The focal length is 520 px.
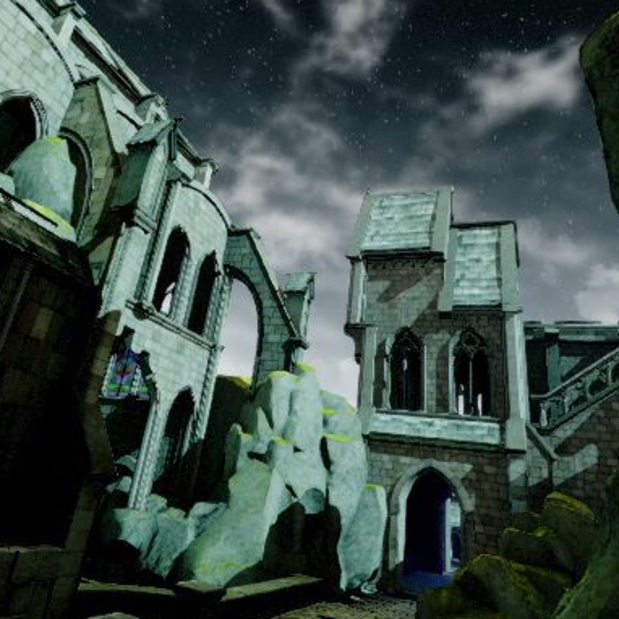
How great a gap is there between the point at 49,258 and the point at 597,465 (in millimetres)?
23212

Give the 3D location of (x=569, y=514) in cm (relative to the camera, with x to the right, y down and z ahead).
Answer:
(928, 716, 2059)

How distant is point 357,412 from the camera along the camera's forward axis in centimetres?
2721

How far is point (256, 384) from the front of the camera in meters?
24.1

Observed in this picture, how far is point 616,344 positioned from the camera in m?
27.4

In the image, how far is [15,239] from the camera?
11.5 m

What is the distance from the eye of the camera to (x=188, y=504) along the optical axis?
2350 centimetres

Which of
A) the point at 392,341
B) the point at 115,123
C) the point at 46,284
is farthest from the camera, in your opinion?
the point at 392,341

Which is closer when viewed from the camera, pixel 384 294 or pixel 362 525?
pixel 362 525

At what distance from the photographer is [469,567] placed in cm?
1849

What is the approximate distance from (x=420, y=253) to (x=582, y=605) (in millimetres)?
20232

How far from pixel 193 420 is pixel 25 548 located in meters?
14.2

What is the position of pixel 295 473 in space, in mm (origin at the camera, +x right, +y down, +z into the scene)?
(-629, 6245, 21451)

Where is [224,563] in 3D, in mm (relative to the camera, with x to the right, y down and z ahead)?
(-2976, 8419, 18887)

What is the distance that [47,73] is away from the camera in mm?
16301

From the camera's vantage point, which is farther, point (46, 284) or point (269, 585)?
point (269, 585)

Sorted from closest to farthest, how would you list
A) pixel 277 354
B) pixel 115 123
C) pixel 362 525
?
pixel 115 123 < pixel 362 525 < pixel 277 354

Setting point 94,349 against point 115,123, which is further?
point 115,123

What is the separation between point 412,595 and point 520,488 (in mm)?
6307

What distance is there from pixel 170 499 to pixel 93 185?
14.2 m

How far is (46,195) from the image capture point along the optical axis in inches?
586

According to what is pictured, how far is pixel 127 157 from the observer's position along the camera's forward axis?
1471 cm

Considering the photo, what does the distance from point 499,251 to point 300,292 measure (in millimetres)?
11945
